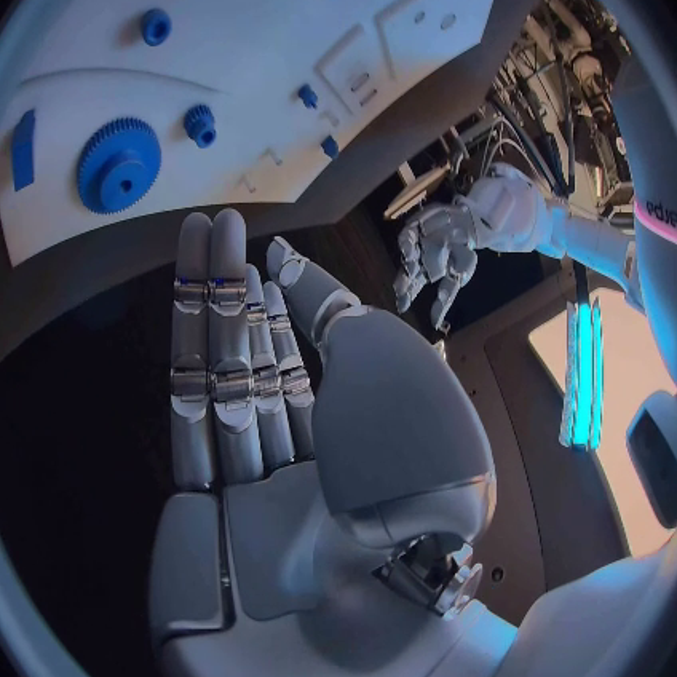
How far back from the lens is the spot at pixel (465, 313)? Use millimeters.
~2557mm
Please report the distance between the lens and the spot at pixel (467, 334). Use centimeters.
~245.5cm
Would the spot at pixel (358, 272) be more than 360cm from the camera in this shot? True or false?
false
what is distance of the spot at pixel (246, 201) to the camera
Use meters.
~0.251m
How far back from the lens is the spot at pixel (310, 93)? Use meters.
~0.144m
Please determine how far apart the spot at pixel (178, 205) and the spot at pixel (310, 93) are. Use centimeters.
~15.2cm
